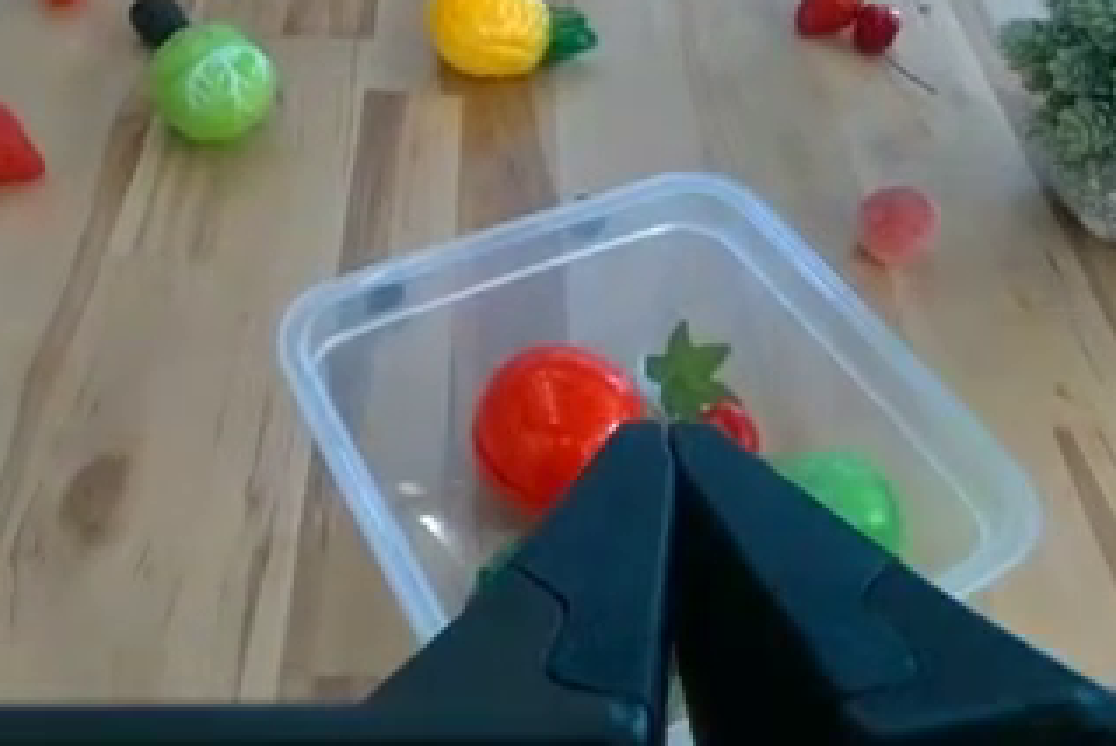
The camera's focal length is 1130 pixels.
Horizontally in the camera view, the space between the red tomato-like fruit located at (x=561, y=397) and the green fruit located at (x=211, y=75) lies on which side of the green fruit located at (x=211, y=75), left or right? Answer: right
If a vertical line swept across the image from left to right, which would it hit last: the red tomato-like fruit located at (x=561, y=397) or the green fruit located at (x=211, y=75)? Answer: the red tomato-like fruit
